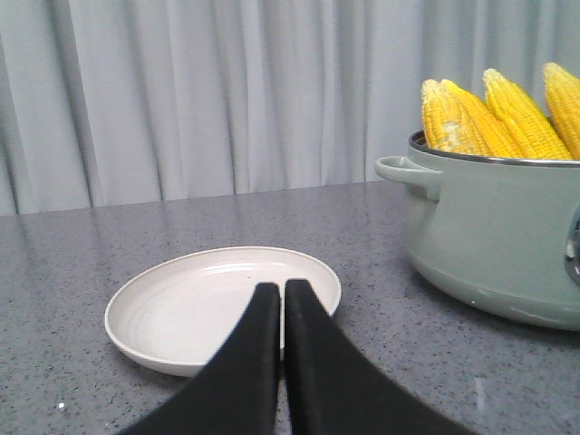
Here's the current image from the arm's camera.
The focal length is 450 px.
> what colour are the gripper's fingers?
the gripper's fingers are black.
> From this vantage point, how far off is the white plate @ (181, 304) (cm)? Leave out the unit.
41.2
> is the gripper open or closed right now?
it's closed or very nearly closed, with just a thin gap between the fingers.
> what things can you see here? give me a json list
["white plate", "pale grey-green pot", "corn cobs", "dark speckled countertop", "light grey curtain", "black gripper fingers"]
